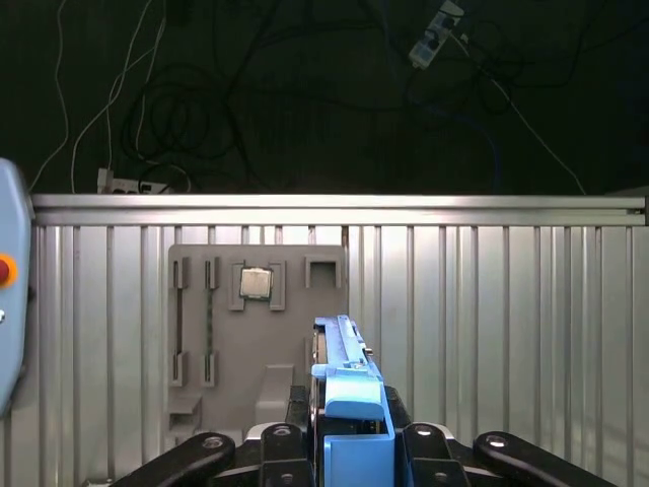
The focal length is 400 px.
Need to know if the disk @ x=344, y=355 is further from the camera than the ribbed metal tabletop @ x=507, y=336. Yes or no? No
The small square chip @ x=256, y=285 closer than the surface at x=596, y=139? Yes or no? Yes
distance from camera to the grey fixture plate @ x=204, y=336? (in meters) 0.464 m
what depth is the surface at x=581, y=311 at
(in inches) 19.5 in
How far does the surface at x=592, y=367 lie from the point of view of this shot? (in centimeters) 49.4 cm
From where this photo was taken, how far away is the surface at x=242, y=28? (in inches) 50.6 in
